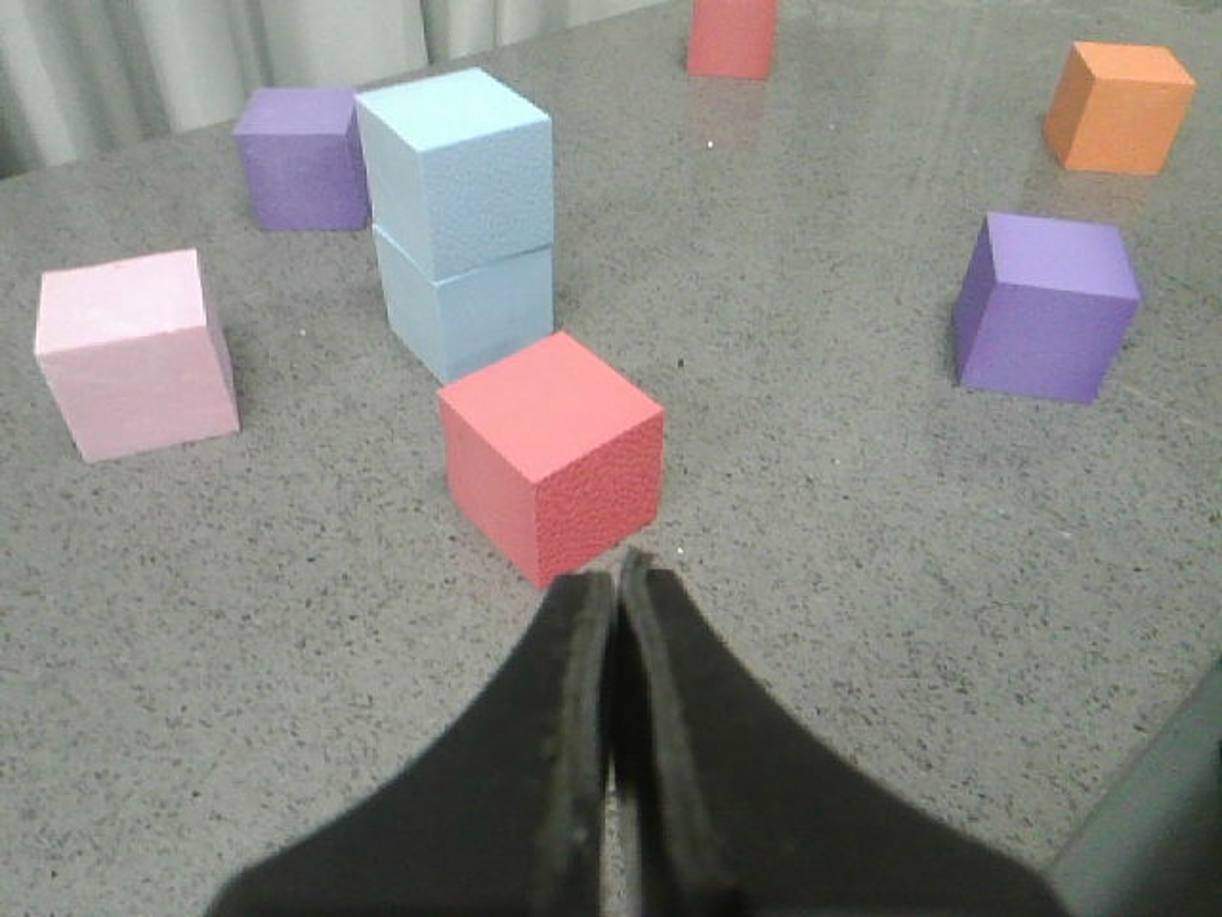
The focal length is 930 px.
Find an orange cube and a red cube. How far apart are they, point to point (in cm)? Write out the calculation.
Orange cube: pixel (1121, 107), depth: about 58.5 cm
Red cube: pixel (556, 480), depth: about 31.9 cm
Difference across the image: about 39.7 cm
Depth difference = 58.5 - 31.9 = 26.6 cm
Distance = sqrt(difference across the image^2 + depth difference^2) = sqrt(39.7^2 + 26.6^2) = 47.8 cm
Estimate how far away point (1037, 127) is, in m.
0.66
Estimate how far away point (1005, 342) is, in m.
0.43
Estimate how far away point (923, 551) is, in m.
0.37
